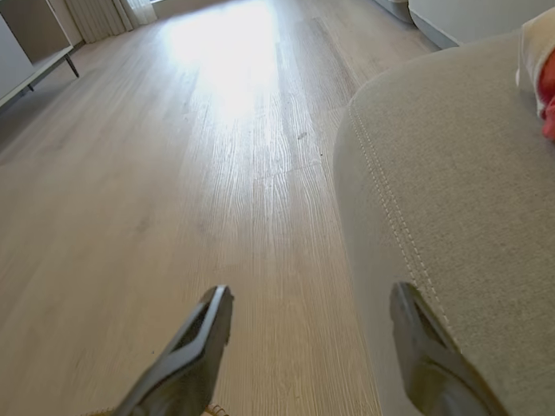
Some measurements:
Question: Which is farther from the spot the photo was taken from, pixel (27, 227) or pixel (396, 267)?
Answer: Pixel (27, 227)

Question: Depth estimate for pixel (235, 94), please.
Answer: Approximately 150.0 cm

Question: How much distance separates the camera from pixel (283, 33)?
Answer: Approximately 196.6 cm

Question: What is the true 3D distance from pixel (533, 351) to pixel (164, 112)?
Answer: Approximately 156.8 cm

Question: How far does the camera sit from pixel (22, 354)?
Answer: Approximately 76.0 cm

Question: Find the depth of pixel (164, 112).
Answer: Approximately 156.6 cm

